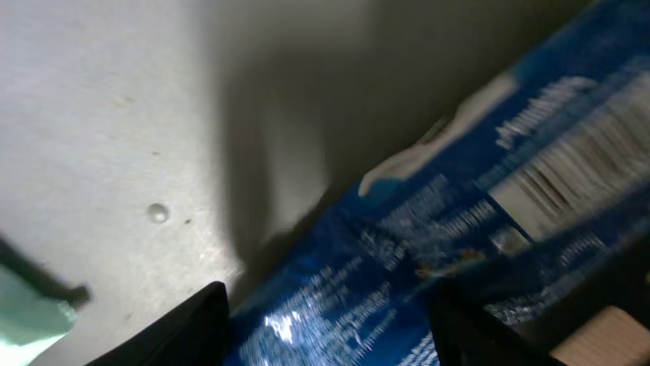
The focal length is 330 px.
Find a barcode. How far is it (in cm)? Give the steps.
Position in the image: (590, 168)
Edge pixels: (568, 132), (618, 198)
Size in the image = sqrt((618 - 568)**2 + (198 - 132)**2) = 83 px
Physical size ~ 1.9 cm
Distance = focal length * physical size / size in the image = 330 * 1.9 / 83 = 7.6 cm
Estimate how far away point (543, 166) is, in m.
0.08
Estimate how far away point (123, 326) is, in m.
0.12
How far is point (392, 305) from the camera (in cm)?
8.6
